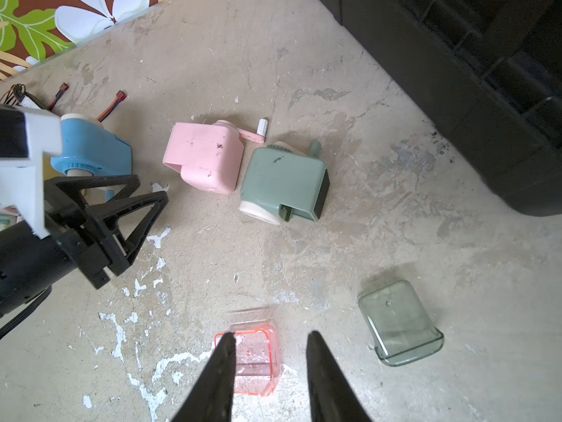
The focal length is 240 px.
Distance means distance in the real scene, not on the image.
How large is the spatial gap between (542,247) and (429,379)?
0.15 metres

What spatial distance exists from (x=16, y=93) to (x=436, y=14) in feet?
2.17

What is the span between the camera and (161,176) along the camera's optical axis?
335mm

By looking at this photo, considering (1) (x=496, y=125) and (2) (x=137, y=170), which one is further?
(2) (x=137, y=170)

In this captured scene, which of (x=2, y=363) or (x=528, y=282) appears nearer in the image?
(x=528, y=282)

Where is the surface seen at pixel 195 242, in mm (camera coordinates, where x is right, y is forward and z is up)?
(-112, 301, -38)

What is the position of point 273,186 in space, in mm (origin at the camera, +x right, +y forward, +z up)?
(-8, 227, 22)

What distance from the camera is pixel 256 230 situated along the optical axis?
0.28m

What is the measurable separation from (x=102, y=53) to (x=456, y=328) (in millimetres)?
652

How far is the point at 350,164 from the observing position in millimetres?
273

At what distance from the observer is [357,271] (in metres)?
0.25

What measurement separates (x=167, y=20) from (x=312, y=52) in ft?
0.91

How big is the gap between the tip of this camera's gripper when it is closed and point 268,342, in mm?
181

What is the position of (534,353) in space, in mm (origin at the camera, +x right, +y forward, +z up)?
(208, 207, -110)

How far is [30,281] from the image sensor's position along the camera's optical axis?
180mm

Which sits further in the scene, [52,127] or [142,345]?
[142,345]

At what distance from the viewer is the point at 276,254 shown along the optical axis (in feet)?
0.90

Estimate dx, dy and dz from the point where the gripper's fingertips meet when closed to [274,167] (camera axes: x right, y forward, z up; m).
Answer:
(-0.002, 0.135, 0.090)

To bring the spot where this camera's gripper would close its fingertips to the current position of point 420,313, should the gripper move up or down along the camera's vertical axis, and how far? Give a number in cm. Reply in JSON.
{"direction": "down", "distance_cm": 3.1}

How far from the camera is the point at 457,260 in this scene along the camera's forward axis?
23.2cm

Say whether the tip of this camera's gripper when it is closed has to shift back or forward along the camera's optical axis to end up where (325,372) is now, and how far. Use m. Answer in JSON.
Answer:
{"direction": "back", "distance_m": 0.022}

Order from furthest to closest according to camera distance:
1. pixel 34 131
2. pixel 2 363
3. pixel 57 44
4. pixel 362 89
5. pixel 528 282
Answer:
1. pixel 57 44
2. pixel 2 363
3. pixel 362 89
4. pixel 528 282
5. pixel 34 131

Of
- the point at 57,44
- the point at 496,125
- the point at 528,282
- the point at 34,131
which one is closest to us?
the point at 34,131

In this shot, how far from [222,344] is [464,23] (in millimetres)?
220

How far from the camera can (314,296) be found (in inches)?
10.03

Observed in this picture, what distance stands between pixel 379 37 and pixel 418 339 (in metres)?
0.27

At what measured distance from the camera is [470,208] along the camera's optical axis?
0.24 m
